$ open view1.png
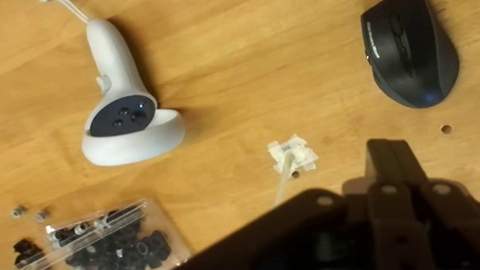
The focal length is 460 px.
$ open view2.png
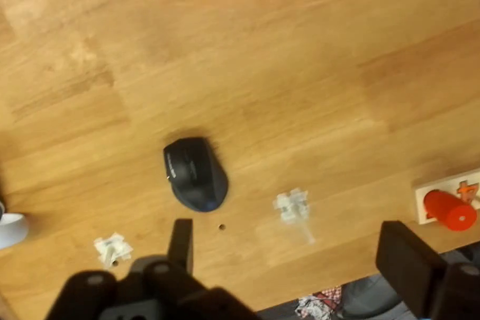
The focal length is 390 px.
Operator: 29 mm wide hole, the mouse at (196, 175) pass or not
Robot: no
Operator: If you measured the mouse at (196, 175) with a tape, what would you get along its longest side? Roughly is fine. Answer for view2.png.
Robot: 99 mm
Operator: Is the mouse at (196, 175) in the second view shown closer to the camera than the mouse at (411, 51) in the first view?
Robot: no
